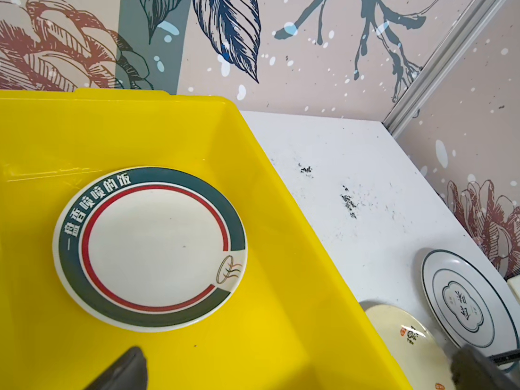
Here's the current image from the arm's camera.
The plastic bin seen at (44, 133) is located 12.7 inches from the end effector's fingertips.
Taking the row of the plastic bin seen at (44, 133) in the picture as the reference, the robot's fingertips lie below it.
